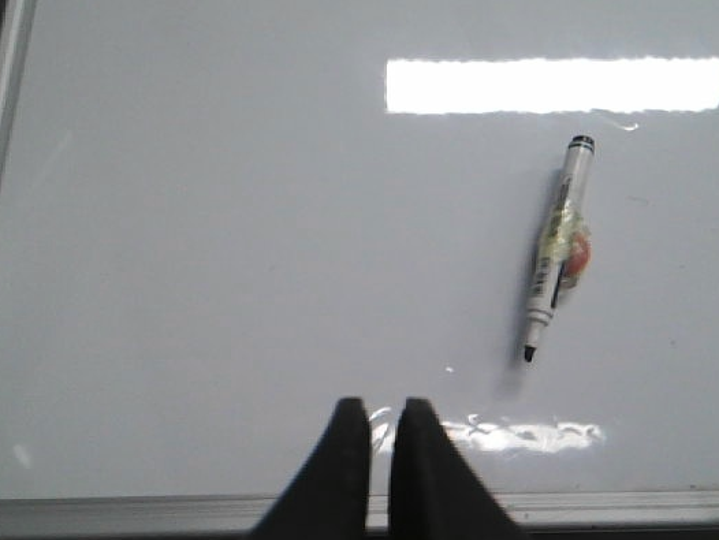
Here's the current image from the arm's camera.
Q: From the camera's point of view, which is nearer: point (686, 417) or point (100, 111)? Answer in a sentence.
A: Point (686, 417) is closer.
Q: Find the depth of point (424, 476). Tell me briefly.
A: Looks like 0.087 m.
Q: Give the depth of point (625, 66) relative to the camera. Answer in a sentence.
A: It's roughly 0.437 m from the lens.
Q: What's the range from the camera to point (29, 312)? Tell me briefly.
A: 0.375 m or so.
Q: Length of the straight line joining point (100, 111) and point (625, 66)? Tell me briefly.
A: Straight line: 0.336 m.
Q: Tell me if point (343, 507) is nearer to the camera than 0.049 m. (yes/no)
A: No
